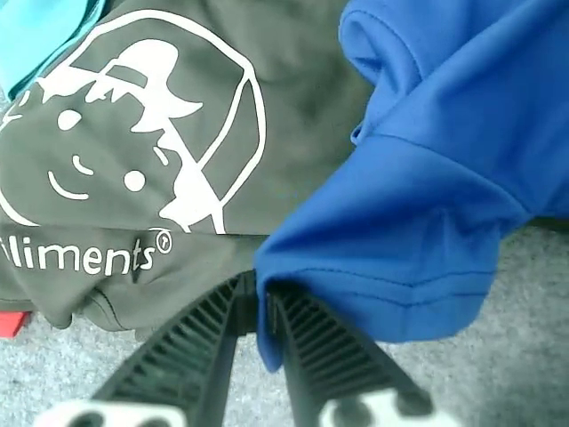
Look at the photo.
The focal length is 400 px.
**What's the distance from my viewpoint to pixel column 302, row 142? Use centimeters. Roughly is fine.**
17 centimeters

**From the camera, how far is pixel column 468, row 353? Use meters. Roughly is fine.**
0.18 meters

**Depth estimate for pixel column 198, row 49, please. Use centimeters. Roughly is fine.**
18 centimeters

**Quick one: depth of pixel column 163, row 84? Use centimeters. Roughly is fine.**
17 centimeters

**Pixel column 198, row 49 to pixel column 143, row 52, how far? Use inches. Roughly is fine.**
1 inch

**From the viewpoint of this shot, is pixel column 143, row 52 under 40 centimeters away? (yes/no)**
yes

